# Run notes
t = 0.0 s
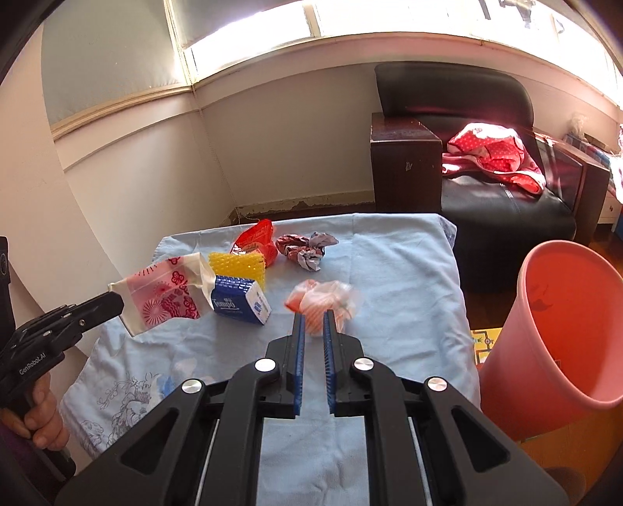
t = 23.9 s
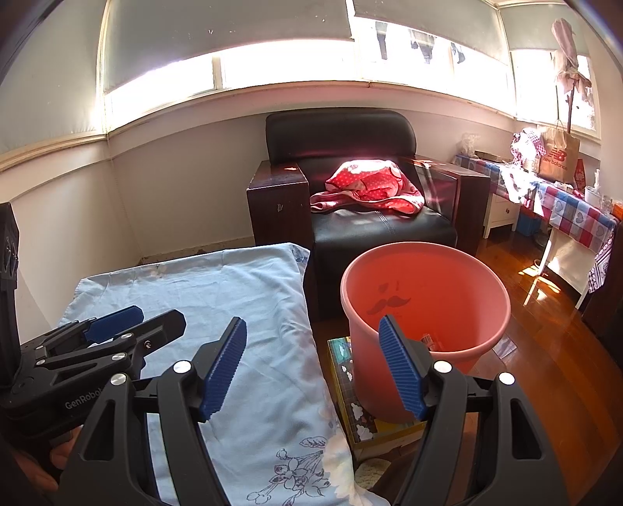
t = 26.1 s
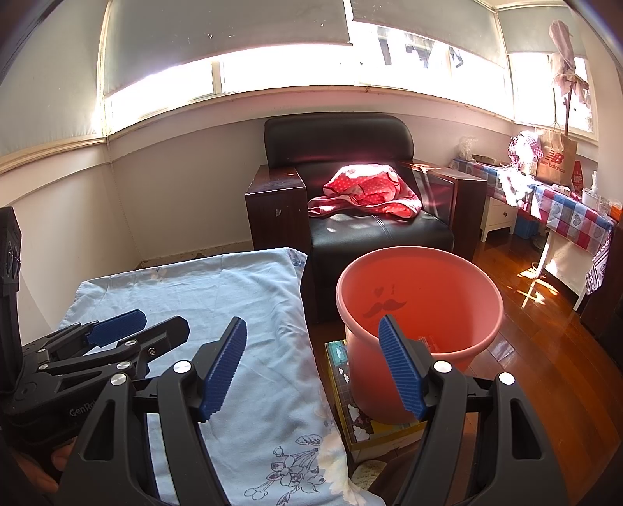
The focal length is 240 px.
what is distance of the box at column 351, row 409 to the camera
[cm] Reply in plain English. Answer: The box at column 351, row 409 sits about 36.1 cm away.
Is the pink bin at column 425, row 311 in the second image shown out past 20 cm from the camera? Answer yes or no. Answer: yes
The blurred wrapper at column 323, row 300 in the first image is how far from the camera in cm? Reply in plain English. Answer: 20.2 cm, roughly.
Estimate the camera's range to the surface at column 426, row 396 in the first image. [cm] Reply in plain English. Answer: The camera is 6.2 cm from the surface at column 426, row 396 in the first image.
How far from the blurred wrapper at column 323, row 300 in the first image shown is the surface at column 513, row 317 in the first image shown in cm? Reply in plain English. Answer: Approximately 20.2 cm.
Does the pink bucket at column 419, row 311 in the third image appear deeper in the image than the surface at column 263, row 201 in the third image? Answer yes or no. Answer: no
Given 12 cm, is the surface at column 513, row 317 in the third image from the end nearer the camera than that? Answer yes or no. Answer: no
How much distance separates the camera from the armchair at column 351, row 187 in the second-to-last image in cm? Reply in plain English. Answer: Its depth is about 95.7 cm.
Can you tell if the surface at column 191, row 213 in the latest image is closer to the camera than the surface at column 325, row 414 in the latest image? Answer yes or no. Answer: no
